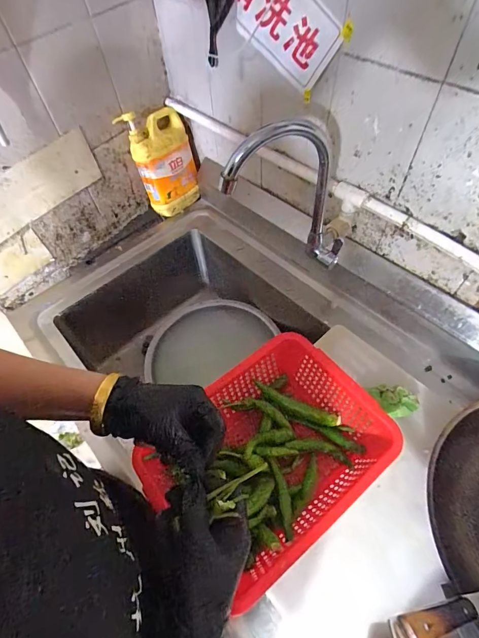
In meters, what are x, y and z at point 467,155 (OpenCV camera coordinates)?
(0.290, -0.207, 0.433)

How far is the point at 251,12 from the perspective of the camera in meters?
0.495

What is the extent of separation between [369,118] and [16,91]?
1.990 ft

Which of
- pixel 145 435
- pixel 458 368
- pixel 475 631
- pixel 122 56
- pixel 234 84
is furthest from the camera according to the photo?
pixel 122 56

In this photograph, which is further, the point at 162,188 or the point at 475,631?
the point at 162,188

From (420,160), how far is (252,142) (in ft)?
0.841

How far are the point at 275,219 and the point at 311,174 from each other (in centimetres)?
20.7

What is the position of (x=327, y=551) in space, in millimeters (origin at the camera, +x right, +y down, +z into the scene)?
(126, 333, 488)

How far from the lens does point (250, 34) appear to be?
0.513 metres

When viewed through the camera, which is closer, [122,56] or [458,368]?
[458,368]

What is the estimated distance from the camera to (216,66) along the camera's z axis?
64.3 cm

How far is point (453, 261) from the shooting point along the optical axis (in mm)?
540

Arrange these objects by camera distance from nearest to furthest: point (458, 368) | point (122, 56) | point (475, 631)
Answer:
1. point (475, 631)
2. point (458, 368)
3. point (122, 56)

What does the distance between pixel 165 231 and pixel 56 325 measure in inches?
13.91

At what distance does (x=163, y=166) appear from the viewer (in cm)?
83.4

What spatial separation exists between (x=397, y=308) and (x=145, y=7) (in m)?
0.766

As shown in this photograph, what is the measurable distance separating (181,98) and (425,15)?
0.566 meters

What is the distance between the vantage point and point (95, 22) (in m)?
0.657

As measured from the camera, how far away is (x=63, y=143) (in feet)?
2.330

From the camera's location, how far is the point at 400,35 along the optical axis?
419mm

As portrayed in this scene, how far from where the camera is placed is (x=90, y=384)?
0.340 m

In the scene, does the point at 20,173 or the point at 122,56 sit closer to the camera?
the point at 20,173

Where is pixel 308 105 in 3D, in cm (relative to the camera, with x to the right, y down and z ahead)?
(11.2, -34.6, 55.3)
